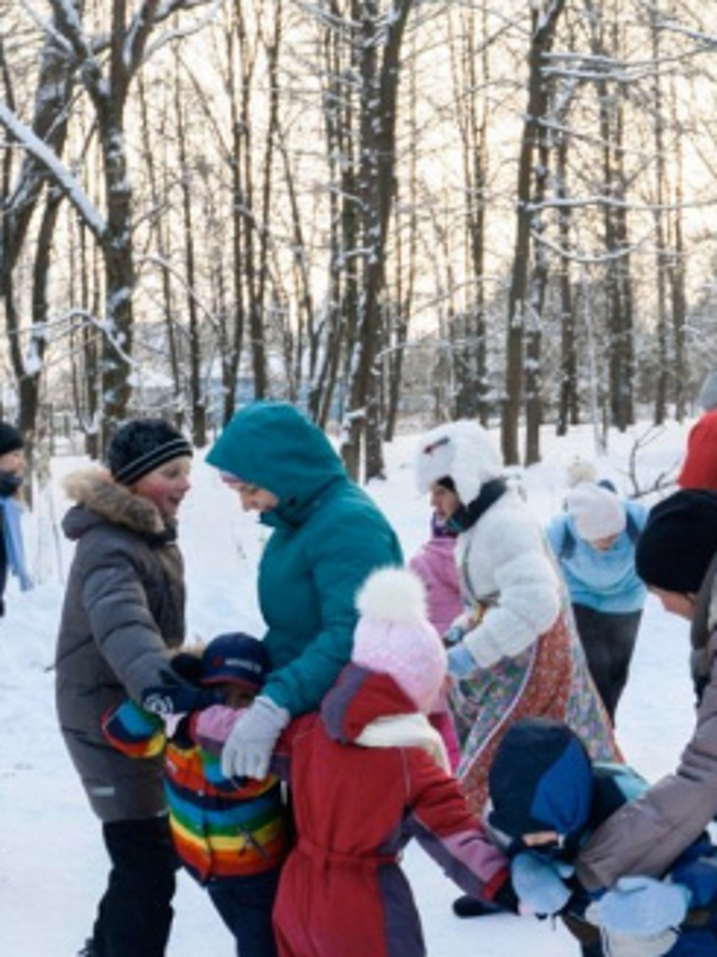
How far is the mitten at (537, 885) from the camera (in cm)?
280.5
